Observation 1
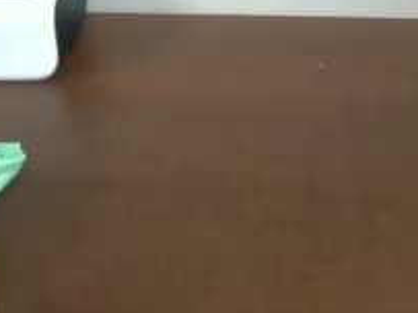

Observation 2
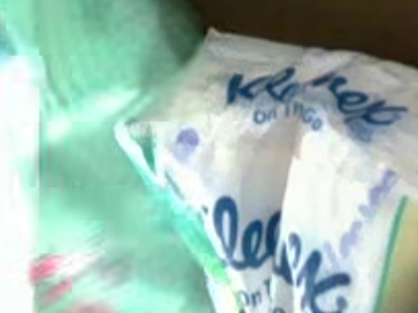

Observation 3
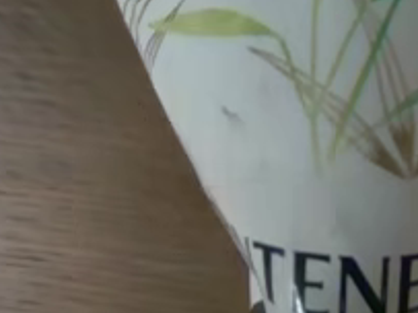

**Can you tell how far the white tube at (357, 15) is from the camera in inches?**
2.6 in

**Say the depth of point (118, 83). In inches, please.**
4.7 in

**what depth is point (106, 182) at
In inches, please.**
5.1 in

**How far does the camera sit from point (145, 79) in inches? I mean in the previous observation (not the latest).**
4.2 in

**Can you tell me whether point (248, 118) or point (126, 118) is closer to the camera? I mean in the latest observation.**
Point (248, 118)

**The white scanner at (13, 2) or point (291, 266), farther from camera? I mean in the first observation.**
The white scanner at (13, 2)

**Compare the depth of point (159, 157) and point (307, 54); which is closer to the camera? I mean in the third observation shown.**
Point (307, 54)

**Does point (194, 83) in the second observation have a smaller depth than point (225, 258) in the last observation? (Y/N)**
Y

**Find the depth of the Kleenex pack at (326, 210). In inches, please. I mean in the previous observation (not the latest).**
2.9 in

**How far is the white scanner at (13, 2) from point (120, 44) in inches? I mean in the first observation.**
4.0 in

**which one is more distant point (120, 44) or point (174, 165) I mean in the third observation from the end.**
Point (120, 44)

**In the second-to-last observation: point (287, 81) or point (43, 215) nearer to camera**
Point (287, 81)

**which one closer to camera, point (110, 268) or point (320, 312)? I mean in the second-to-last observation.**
Point (320, 312)

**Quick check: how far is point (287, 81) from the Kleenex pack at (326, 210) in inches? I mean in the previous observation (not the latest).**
0.8 in

